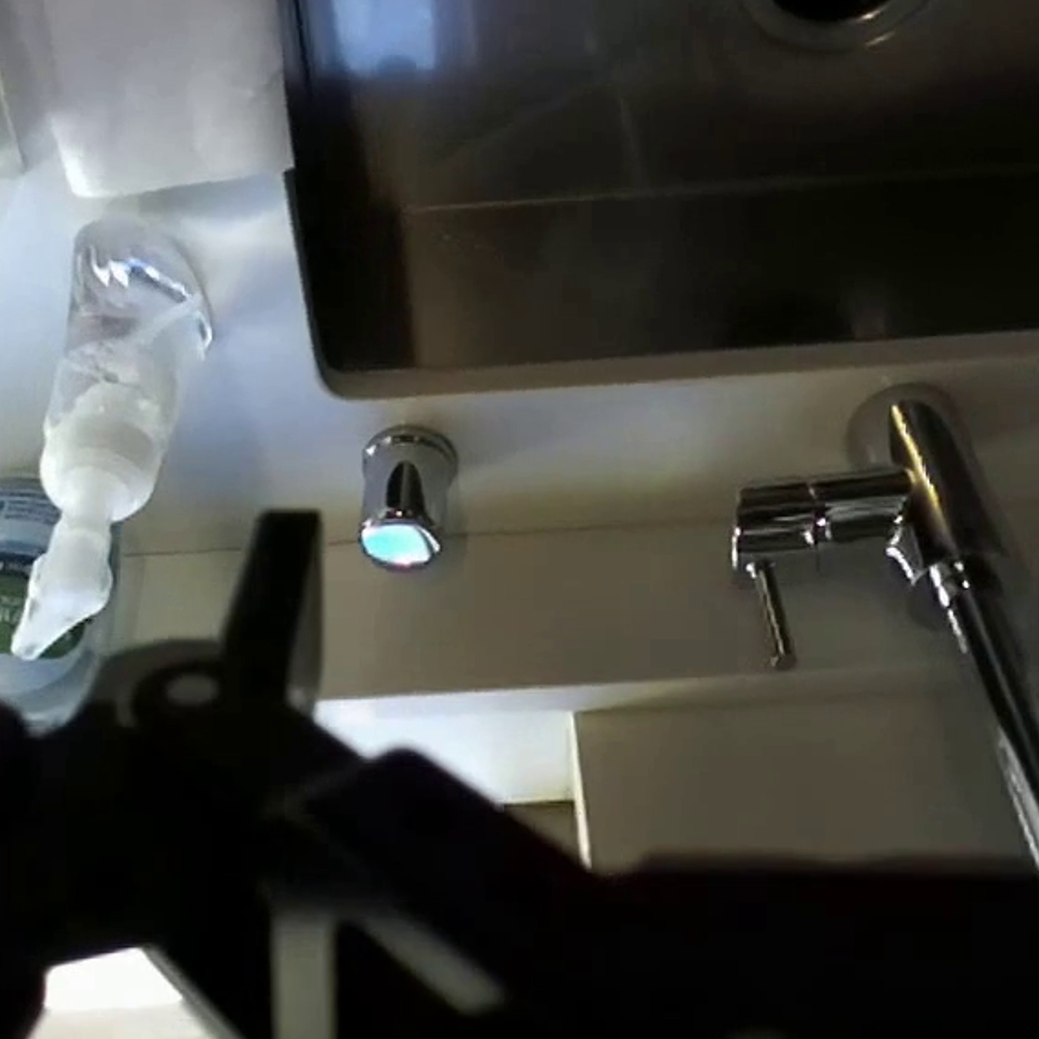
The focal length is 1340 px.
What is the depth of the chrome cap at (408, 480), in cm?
66.1
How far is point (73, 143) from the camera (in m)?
0.52
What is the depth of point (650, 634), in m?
0.65
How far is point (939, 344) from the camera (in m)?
0.64
